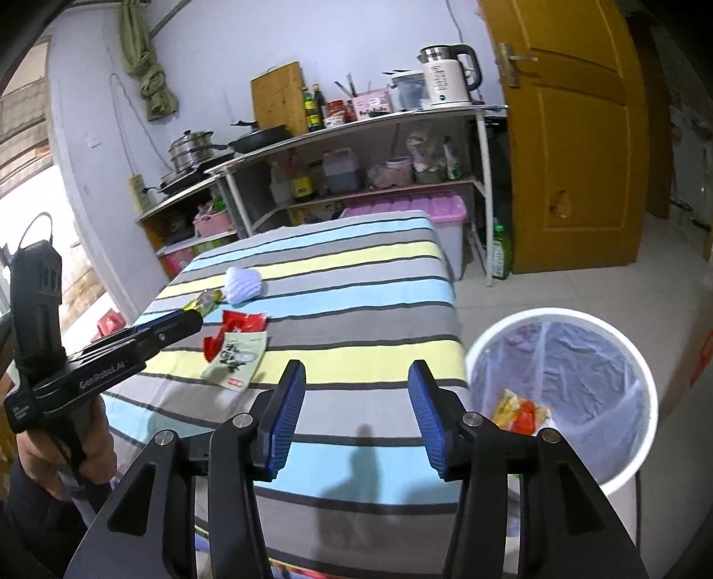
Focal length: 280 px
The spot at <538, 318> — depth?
0.285 metres
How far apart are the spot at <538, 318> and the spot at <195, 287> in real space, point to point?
0.586 metres
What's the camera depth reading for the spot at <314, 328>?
0.301 metres
